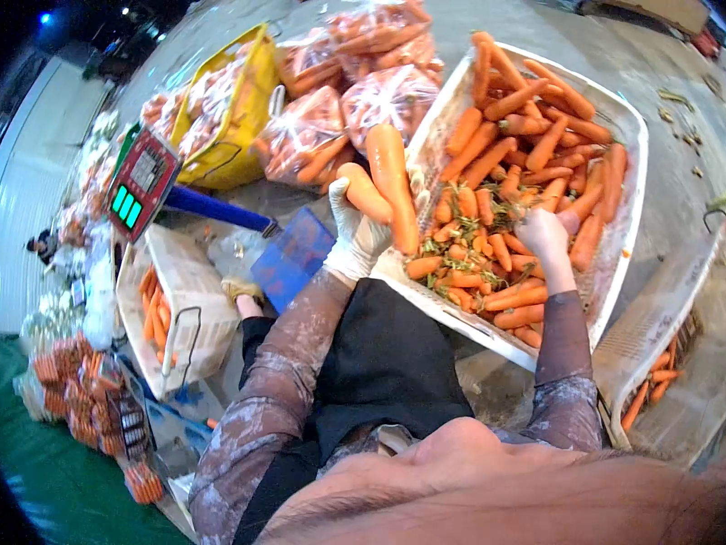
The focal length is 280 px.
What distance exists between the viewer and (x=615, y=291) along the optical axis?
1.120ft

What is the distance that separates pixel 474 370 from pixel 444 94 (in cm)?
70.5

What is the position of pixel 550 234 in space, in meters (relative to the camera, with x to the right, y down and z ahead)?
(0.291, -0.062, 0.363)

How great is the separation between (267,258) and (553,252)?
32.05 inches

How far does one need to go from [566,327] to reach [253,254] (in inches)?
40.78

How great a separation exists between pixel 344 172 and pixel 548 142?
516 millimetres

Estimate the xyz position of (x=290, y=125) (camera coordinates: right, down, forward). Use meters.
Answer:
(-0.219, -0.434, 0.725)

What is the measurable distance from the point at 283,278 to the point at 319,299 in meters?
0.535

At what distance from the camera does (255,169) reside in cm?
104.0

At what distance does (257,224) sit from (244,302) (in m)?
0.265

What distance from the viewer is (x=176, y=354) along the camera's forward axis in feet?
2.563

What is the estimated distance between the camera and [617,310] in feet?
1.909

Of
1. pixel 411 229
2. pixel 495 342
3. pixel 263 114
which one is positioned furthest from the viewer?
pixel 263 114

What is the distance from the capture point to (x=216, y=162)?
31.03 inches

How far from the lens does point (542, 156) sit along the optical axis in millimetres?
527

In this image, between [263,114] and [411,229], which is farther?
[263,114]

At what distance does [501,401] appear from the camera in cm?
67.6

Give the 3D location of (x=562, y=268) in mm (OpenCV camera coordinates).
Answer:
(302, -9, 346)

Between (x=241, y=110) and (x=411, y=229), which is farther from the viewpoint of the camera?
(x=241, y=110)

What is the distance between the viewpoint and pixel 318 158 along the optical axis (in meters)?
0.754

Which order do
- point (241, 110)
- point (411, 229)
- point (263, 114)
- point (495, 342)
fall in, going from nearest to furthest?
point (411, 229), point (495, 342), point (241, 110), point (263, 114)

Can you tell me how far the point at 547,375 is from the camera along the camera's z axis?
332 millimetres
